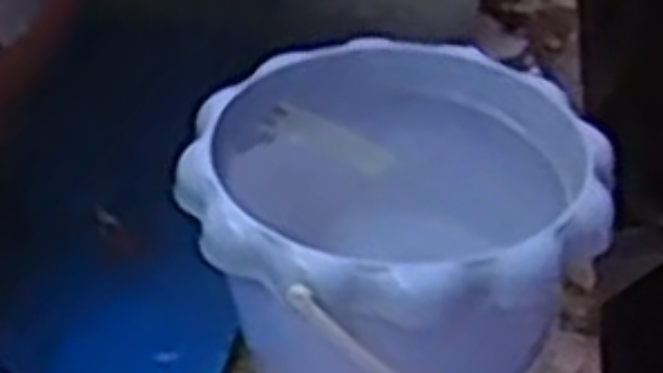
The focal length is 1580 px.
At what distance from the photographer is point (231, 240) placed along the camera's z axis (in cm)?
55.7

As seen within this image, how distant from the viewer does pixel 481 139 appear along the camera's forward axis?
25.19 inches

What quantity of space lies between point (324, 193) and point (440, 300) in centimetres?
12.1

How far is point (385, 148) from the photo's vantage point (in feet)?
2.137

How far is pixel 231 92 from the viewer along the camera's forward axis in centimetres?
61.2

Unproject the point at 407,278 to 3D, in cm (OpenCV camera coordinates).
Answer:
(2.5, 3.0, 53.1)

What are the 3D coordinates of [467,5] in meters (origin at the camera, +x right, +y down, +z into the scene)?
(0.070, -0.093, 0.814)

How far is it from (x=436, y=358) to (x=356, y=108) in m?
0.135

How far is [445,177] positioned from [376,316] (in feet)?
0.375

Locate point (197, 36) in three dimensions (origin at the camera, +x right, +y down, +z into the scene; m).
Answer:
(-0.071, -0.080, 0.838)

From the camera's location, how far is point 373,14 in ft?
2.678

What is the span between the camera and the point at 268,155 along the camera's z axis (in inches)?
25.17

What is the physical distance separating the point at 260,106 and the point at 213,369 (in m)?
0.109

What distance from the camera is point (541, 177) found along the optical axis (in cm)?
61.7

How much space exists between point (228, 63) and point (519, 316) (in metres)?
0.342

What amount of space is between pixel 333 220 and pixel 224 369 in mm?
75

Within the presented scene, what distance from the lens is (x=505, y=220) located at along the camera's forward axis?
62.1 centimetres

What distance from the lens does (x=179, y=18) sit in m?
0.831
